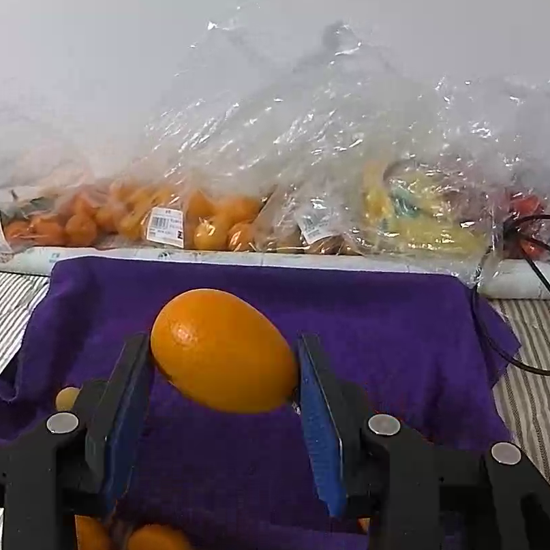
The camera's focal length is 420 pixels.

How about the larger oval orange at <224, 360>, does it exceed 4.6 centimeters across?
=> No.
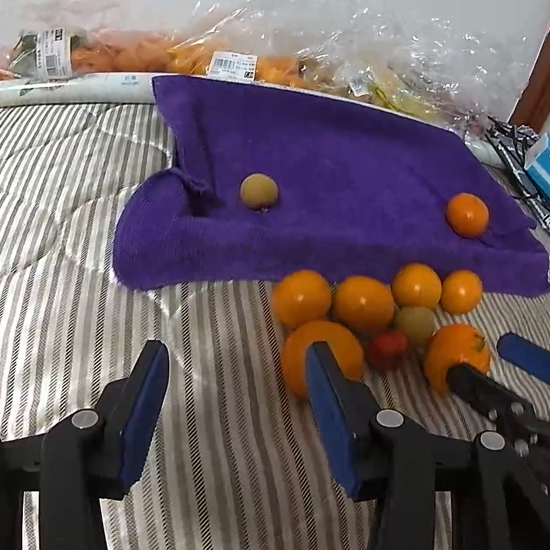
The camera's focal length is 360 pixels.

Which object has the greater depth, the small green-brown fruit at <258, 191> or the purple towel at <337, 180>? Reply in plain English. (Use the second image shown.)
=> Of the small green-brown fruit at <258, 191> and the purple towel at <337, 180>, the more remote from the camera is the purple towel.
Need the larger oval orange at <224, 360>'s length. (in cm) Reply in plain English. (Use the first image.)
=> Measured along its longest side, the larger oval orange at <224, 360> is about 4.3 centimeters.
